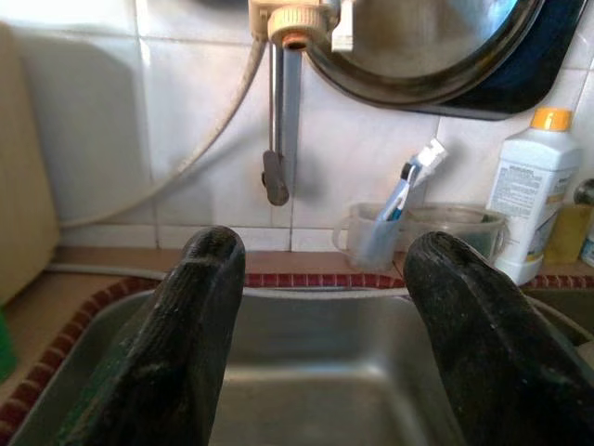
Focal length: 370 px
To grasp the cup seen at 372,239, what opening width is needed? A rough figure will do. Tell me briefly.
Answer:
0.09 m wide.
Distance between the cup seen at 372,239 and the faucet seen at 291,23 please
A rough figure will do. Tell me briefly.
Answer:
0.30 m or so.
